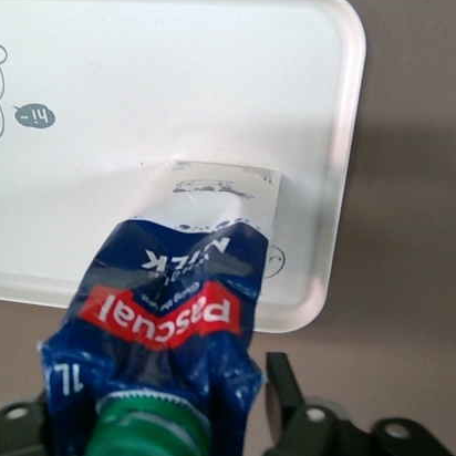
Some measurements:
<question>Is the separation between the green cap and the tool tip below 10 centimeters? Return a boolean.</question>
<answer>true</answer>
